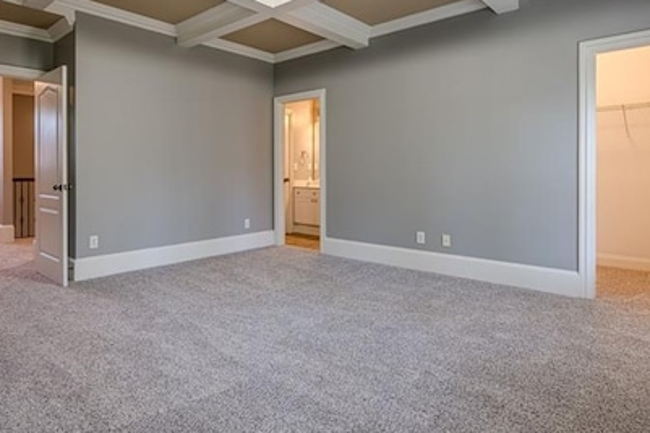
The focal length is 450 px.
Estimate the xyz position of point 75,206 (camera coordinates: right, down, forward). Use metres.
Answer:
(-2.47, -0.09, 4.14)

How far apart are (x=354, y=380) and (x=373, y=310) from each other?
119 centimetres

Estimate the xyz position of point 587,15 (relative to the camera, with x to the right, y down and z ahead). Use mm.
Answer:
(2135, -1678, 3897)

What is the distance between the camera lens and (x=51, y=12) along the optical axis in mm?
3706

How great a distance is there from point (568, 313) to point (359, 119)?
2885mm

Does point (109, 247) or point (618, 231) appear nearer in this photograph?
point (109, 247)

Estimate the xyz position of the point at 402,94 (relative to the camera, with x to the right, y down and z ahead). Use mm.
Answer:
(833, -1362, 5028)

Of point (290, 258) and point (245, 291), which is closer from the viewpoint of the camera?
point (245, 291)

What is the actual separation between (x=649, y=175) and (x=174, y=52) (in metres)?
5.28

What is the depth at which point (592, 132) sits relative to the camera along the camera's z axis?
4.00 m

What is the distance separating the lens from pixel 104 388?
219 centimetres

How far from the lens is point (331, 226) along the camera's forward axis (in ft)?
19.0

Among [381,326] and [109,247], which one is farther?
[109,247]

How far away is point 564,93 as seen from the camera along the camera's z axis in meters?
4.07

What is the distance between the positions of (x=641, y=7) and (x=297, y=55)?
3.60 metres

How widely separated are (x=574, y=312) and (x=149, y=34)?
4.72 metres

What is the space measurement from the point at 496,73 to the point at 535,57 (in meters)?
0.34

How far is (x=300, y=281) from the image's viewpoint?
174 inches

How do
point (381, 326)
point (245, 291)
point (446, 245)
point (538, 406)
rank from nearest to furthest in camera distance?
1. point (538, 406)
2. point (381, 326)
3. point (245, 291)
4. point (446, 245)

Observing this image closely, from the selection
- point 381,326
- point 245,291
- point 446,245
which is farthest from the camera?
point 446,245

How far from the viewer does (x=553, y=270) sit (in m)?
4.27

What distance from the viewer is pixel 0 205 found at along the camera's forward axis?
20.8ft
